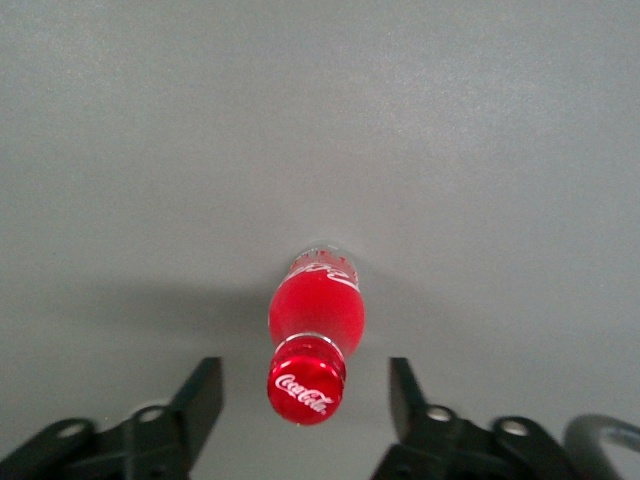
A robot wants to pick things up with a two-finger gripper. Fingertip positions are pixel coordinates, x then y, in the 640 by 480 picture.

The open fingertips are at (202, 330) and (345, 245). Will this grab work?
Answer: No

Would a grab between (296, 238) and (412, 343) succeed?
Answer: No

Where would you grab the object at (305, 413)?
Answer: [[249, 328], [377, 339]]

